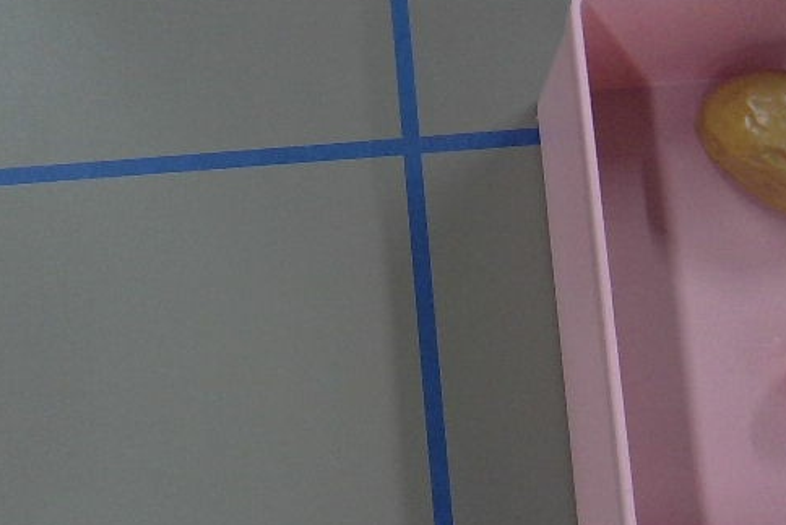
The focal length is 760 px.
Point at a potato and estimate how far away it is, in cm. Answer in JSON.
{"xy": [765, 137], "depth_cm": 36.4}
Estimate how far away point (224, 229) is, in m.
0.42
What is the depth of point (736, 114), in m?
0.37
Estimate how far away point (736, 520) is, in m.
0.38
